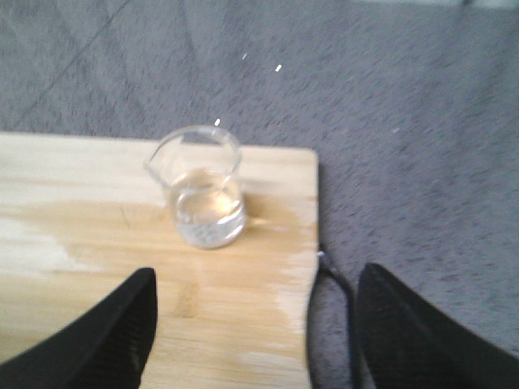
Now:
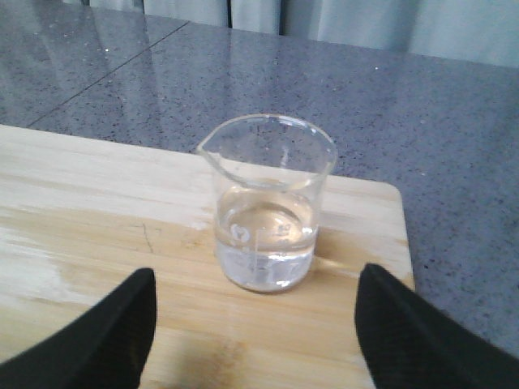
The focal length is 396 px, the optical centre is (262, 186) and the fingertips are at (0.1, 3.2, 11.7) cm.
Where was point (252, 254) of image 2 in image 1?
[196, 227]
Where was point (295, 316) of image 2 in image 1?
[232, 262]
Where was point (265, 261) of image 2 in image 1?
[207, 230]
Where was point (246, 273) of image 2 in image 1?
[194, 239]
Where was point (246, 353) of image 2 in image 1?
[199, 290]
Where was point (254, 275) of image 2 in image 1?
[200, 239]
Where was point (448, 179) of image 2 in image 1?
[363, 134]
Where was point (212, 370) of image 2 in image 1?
[177, 303]
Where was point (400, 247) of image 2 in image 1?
[311, 202]
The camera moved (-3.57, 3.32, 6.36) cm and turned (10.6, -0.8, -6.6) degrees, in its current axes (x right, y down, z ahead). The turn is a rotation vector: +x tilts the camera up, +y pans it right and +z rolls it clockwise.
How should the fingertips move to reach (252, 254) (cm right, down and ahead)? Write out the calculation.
Match in image 1: (196, 227)
Lens distortion: small
Corrected for the turn = (196, 227) rotated by (-10.6, 0.8, 6.6) degrees = (191, 295)
Parallax in x = 191 - 252 = -61 px
Pixels from centre = 191 - 262 = -71 px
Depth = (focal length · move right - pixels from centre · move ahead) / parallax = (396 · (-3.57) - (-71) · 6.36) / (-61) = (-1413.72 - (-451.56)) / (-61) = -962.16 / (-61) = 15.8 cm
Right of the camera = (x - centre x) · depth / focal length = (252 - 262) · 15.8 / 396 = -0.4 cm
Down from the camera = (y - centre y) · depth / focal length = (254 - 186) · 15.8 / 396 = 2.7 cm
Offset = (right, down, depth) - fingertips = (-0.4, 2.7, 15.8) - (0.1, 3.2, 11.7) = (-0.5, -0.5, 4.1) cm
Would the fingertips close on that exact spot? no
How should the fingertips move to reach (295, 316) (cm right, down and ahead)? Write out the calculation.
Match in image 1: (232, 262)
Lens distortion: small
Corrected for the turn = (232, 262) rotated by (-10.6, 0.8, 6.6) degrees = (223, 337)
Parallax in x = 223 - 295 = -72 px
Pixels from centre = 223 - 262 = -39 px
Depth = (focal length · move right - pixels from centre · move ahead) / parallax = (396 · (-3.57) - (-39) · 6.36) / (-72) = (-1413.72 - (-248.04)) / (-72) = -1165.68 / (-72) = 16.2 cm
Right of the camera = (x - centre x) · depth / focal length = (295 - 262) · 16.2 / 396 = 1.4 cm
Down from the camera = (y - centre y) · depth / focal length = (316 - 186) · 16.2 / 396 = 5.3 cm
Offset = (right, down, depth) - fingertips = (1.4, 5.3, 16.2) - (0.1, 3.2, 11.7) = (1.3, 2.1, 4.5) cm
Would the fingertips close on that exact spot? no
